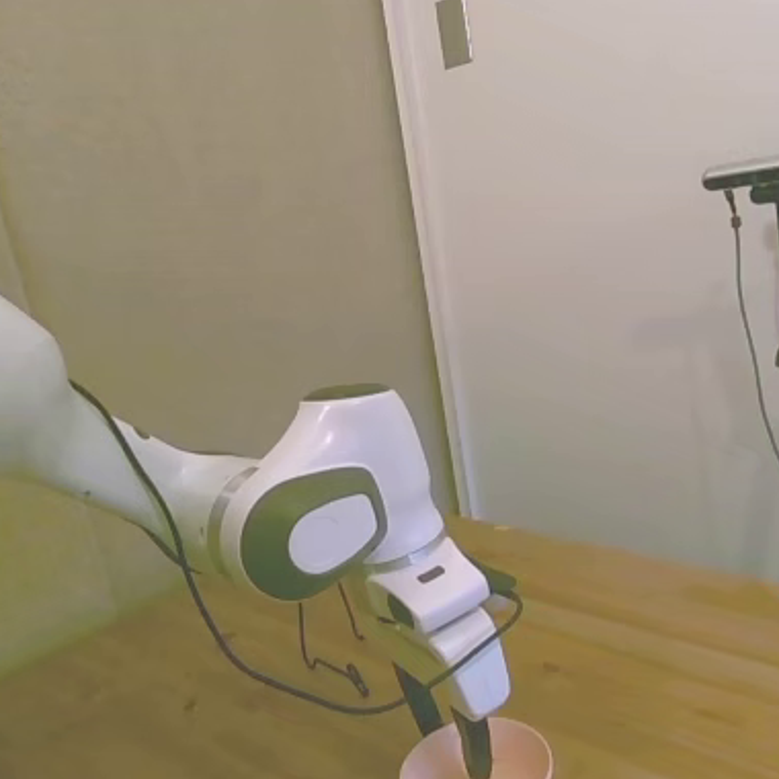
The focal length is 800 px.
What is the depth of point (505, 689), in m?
0.603
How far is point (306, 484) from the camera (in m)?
0.543
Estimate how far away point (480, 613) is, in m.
0.602
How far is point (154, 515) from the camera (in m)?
0.596
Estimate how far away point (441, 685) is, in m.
0.628
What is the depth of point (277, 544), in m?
0.526
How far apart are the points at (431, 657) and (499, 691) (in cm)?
6.1
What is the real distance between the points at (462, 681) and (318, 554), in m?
0.144
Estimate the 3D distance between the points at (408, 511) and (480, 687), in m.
0.140
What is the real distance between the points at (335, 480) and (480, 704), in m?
0.199
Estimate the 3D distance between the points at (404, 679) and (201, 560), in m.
0.236
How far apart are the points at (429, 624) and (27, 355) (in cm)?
31.1
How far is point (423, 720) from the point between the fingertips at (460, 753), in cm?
4.6
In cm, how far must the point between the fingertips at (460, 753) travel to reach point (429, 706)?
5.0
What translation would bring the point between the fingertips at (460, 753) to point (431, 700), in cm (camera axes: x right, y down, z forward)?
-2.7, -3.8, 2.6
